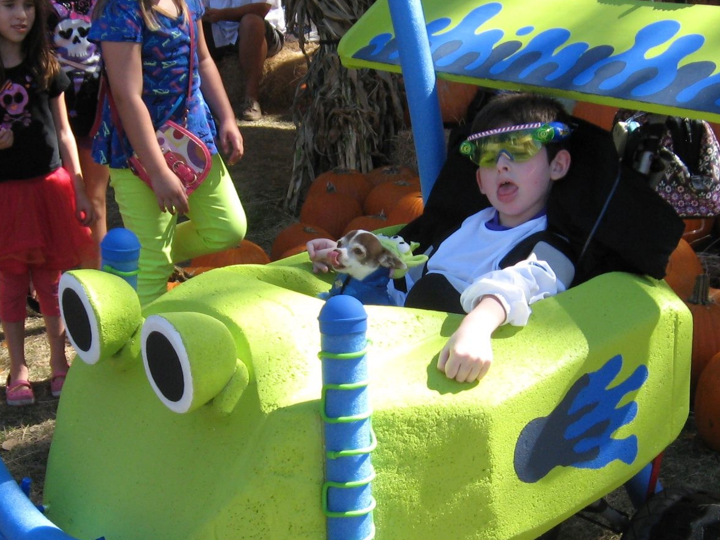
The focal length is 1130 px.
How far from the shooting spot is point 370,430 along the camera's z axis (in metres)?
2.25

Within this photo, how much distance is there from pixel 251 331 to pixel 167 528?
0.44 m

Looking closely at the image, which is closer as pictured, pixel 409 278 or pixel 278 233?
pixel 409 278

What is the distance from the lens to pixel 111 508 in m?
2.44

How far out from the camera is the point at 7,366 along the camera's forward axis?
5330mm

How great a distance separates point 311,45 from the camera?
526 inches

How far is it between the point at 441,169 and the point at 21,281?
216cm

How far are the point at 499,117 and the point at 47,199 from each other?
95.2 inches

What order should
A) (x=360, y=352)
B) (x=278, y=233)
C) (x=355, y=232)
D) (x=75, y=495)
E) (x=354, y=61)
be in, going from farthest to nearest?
(x=278, y=233)
(x=354, y=61)
(x=355, y=232)
(x=75, y=495)
(x=360, y=352)

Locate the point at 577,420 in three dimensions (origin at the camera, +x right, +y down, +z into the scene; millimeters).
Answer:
(520, 359, 2668)

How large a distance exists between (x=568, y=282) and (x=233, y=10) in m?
8.50

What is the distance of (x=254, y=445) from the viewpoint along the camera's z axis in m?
2.26

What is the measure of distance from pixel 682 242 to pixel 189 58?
7.74 ft

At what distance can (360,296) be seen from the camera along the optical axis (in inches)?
125

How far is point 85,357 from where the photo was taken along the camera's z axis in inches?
99.8

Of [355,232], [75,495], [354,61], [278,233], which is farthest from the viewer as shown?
[278,233]

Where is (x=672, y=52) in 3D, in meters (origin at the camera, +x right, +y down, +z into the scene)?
(0.81, -0.56, 2.95)

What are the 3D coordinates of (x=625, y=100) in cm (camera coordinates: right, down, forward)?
(67, -42, 286)

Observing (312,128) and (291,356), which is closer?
(291,356)

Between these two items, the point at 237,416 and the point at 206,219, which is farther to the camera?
the point at 206,219

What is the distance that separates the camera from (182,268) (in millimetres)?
5785

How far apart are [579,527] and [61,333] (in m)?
2.41

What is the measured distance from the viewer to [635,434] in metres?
2.84
